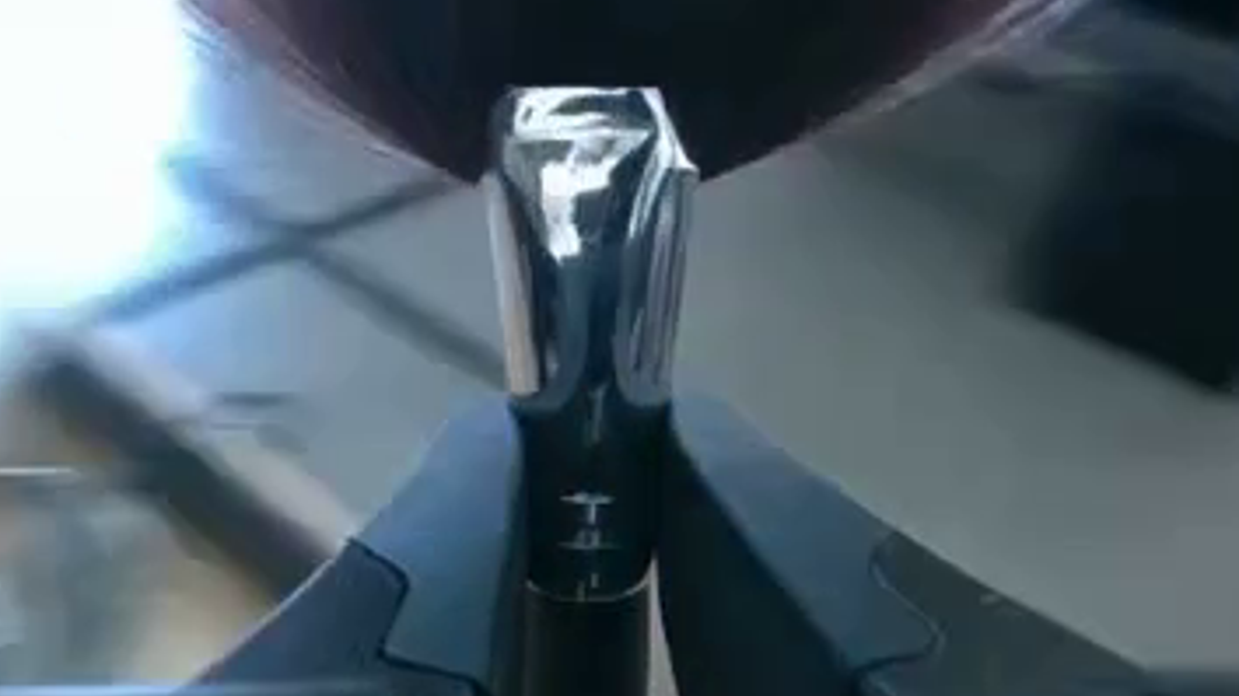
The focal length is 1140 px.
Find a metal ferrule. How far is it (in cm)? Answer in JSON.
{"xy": [593, 176], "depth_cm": 9.2}
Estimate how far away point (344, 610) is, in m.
0.06
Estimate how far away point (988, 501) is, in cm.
183.2
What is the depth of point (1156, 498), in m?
1.91
